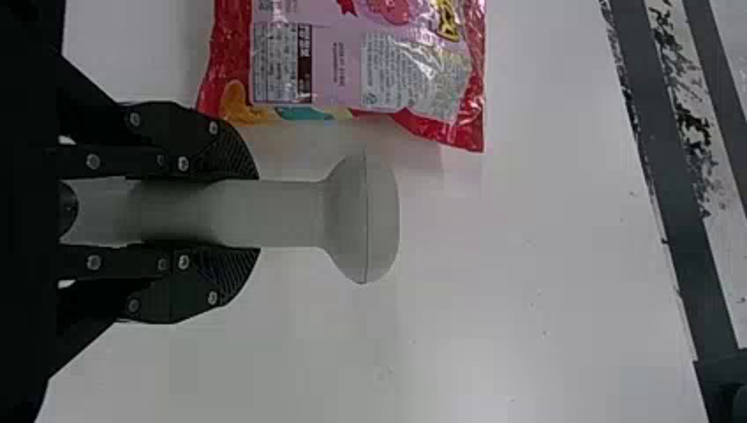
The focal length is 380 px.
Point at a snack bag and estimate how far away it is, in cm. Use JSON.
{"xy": [318, 59], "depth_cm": 26.7}
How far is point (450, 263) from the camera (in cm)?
33.8
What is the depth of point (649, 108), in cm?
190.5
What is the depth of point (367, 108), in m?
0.277
